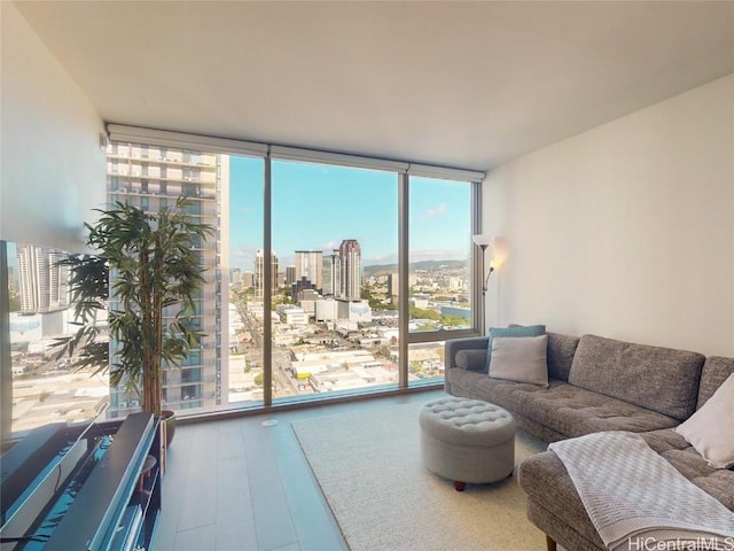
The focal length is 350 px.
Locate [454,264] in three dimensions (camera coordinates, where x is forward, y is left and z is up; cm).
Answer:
(454, -114, 14)

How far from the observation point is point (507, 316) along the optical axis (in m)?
4.20

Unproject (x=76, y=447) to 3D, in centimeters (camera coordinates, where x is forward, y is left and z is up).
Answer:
(153, 128, -75)

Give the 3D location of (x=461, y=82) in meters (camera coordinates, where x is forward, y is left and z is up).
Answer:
(2.37, -0.64, 1.31)

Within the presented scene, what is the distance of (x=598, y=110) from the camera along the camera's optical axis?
2.81m

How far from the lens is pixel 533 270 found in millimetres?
3824

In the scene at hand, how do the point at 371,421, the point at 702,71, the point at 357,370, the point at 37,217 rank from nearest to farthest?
the point at 37,217, the point at 702,71, the point at 371,421, the point at 357,370

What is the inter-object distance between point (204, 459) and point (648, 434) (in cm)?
289

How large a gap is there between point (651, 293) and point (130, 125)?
450 centimetres

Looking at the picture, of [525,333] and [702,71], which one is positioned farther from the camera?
[525,333]

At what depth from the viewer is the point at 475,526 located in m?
1.84

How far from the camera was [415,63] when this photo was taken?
2160 millimetres

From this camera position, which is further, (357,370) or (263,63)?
(357,370)

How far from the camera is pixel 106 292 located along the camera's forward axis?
6.86ft

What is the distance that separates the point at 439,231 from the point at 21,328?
12.9 feet

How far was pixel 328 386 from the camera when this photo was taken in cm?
386

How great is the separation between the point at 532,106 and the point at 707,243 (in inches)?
61.6

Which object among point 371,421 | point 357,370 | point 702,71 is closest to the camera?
point 702,71

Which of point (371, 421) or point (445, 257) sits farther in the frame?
point (445, 257)

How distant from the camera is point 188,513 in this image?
1.97 meters

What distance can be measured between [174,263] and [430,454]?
2234 mm

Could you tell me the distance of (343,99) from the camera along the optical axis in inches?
102

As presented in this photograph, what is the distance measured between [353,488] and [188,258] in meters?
1.97
